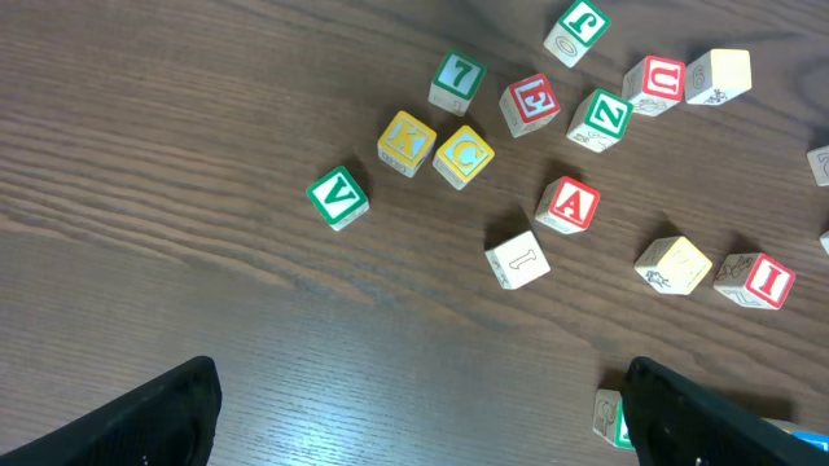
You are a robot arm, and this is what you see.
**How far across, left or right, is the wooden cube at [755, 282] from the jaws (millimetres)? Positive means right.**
234

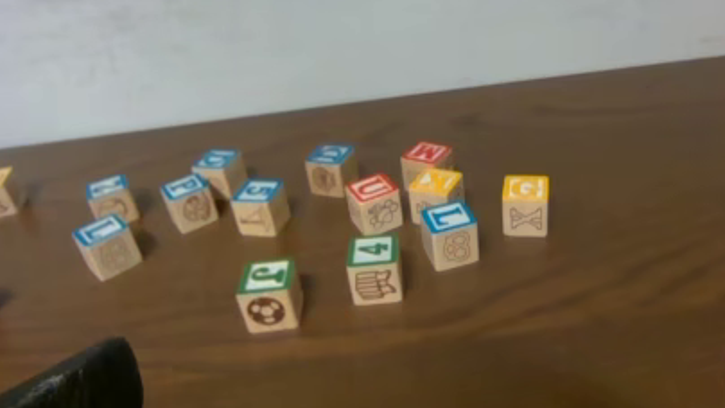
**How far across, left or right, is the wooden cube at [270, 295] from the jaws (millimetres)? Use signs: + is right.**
-89

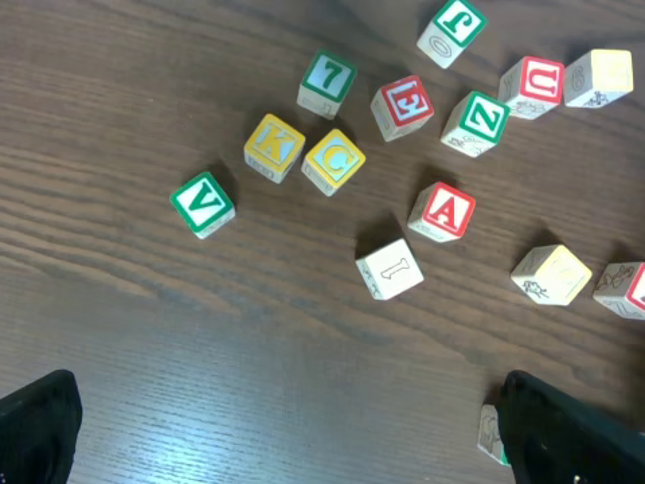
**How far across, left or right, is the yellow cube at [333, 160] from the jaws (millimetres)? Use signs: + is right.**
32

